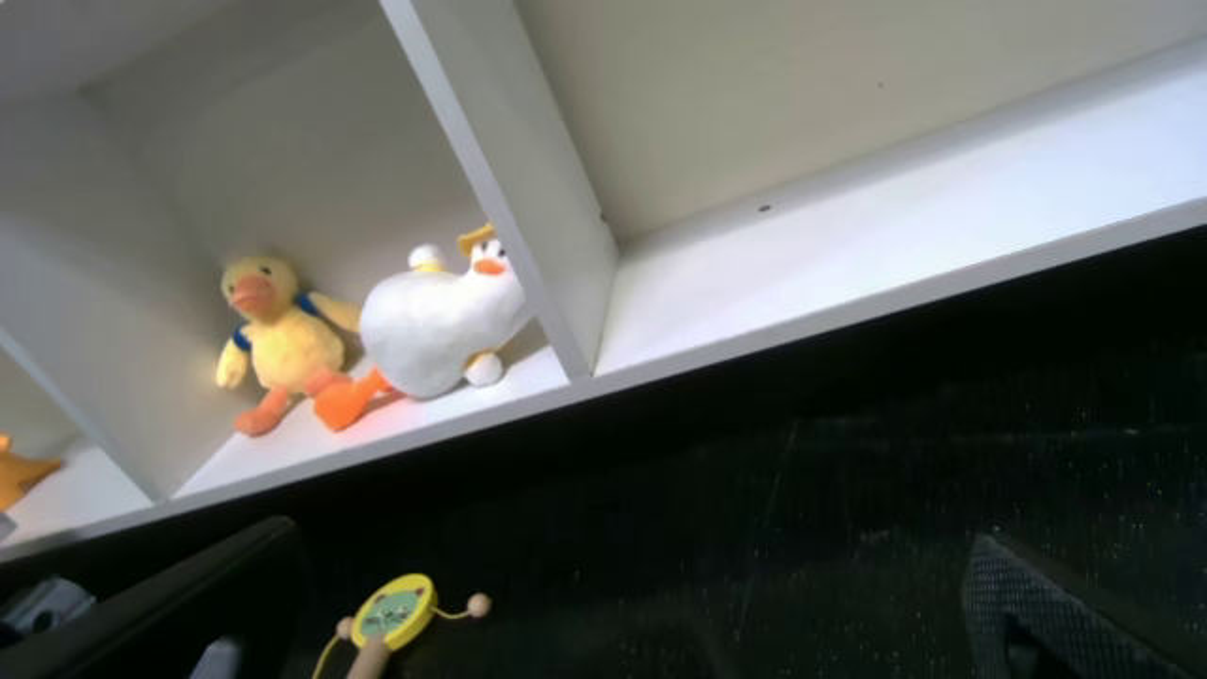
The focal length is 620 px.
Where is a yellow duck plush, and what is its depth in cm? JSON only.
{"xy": [287, 342], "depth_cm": 44.8}
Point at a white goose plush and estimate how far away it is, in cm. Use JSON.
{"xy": [442, 317], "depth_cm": 34.4}
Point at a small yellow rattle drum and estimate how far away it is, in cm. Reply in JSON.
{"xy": [396, 613], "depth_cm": 33.9}
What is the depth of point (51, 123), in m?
0.406
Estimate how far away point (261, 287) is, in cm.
44.0
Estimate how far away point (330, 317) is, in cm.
47.7
